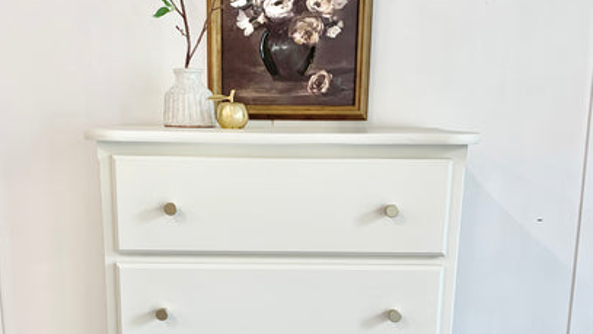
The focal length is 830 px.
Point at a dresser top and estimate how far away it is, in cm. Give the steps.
Pixel: (290, 133)
Opposite edges: (86, 133), (477, 136)
Size in the image = √((477 - 86)² + (136 - 133)²) = 391 px
Physical size ≈ 81.4 cm
Distance from the camera = focal length · physical size / size in the image = 830 · 81.4 / 391 = 172.8 cm
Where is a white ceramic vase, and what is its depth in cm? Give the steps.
Pixel: (188, 101)
Opposite edges: (187, 69), (191, 126)
Size in the image = √((191 - 187)² + (126 - 69)²) = 57 px
Physical size ≈ 13.6 cm
Distance from the camera = focal length · physical size / size in the image = 830 · 13.6 / 57 = 198.0 cm
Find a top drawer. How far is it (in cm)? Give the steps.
Pixel: (281, 203)
Opposite edges: (115, 203), (445, 206)
Size in the image = √((445 - 115)² + (206 - 203)²) = 330 px
Physical size ≈ 70.1 cm
Distance from the camera = focal length · physical size / size in the image = 830 · 70.1 / 330 = 176.3 cm
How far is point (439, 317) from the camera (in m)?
1.83
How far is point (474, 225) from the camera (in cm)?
224.6
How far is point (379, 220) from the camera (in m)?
1.78
